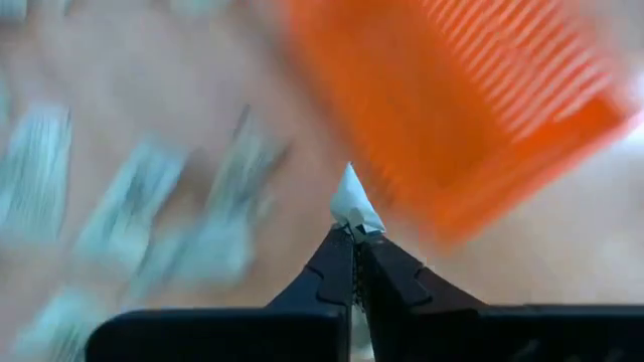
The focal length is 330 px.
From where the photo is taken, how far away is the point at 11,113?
0.167m

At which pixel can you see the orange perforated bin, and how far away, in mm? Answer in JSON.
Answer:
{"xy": [473, 112], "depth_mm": 183}

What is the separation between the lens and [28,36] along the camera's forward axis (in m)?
0.177

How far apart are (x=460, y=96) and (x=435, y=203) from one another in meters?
0.065

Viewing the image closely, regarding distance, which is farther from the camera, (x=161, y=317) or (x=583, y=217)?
(x=583, y=217)

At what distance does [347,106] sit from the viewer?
18.3 centimetres

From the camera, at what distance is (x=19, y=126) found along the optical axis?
0.166m

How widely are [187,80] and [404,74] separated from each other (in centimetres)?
12.3

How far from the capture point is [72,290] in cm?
15.2

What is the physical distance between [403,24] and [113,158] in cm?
17.8

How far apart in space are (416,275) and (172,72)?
174 millimetres

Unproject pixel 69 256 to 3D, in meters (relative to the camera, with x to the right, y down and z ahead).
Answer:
(-0.123, 0.036, 0.155)

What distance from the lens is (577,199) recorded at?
19.0 centimetres

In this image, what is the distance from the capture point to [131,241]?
155 millimetres

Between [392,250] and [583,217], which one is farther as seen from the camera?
[583,217]

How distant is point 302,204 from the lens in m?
0.173

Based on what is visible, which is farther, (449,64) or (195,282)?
(449,64)

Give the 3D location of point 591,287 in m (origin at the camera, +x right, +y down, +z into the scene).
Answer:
(0.148, 0.059, 0.179)
